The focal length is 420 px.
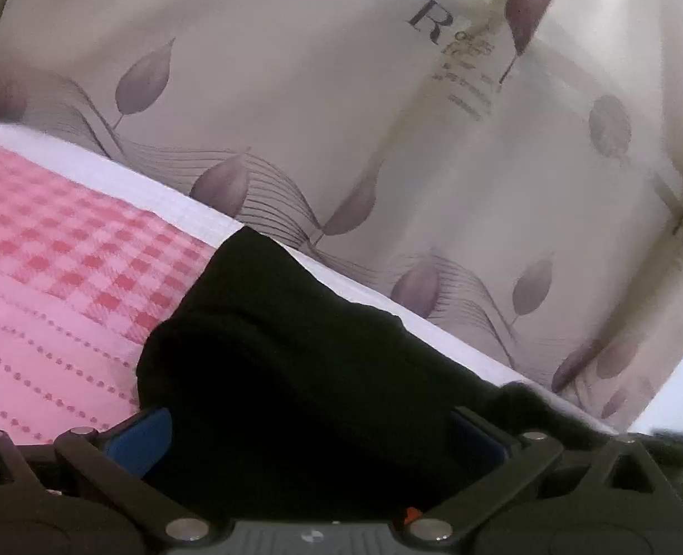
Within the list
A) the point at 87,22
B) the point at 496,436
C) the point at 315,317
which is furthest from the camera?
the point at 87,22

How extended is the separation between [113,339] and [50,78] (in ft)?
1.134

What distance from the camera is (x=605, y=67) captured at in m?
0.381

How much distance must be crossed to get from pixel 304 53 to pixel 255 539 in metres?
0.414

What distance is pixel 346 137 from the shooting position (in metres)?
0.408

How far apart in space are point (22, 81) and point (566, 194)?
24.88 inches

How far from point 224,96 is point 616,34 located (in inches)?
18.71

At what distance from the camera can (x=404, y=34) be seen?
0.369 m

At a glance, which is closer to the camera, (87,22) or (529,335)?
(87,22)

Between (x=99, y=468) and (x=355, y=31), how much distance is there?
0.418 metres

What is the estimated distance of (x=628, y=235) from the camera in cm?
46.9

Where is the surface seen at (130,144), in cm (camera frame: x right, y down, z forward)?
(-22.4, -14.9, 39.1)

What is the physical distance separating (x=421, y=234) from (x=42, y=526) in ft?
1.418

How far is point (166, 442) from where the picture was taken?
121mm

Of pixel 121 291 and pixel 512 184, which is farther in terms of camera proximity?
pixel 512 184

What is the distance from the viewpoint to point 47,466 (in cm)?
7.1

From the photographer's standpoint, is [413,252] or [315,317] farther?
[413,252]

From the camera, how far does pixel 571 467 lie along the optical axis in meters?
0.079

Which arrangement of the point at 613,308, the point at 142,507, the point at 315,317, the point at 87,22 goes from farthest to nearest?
the point at 613,308 → the point at 87,22 → the point at 315,317 → the point at 142,507

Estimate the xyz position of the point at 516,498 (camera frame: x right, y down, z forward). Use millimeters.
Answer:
(35, 42, 68)

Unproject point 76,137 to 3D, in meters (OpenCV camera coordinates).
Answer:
(-0.290, -0.163, 0.376)

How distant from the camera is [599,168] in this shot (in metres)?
0.431

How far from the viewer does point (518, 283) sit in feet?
1.604
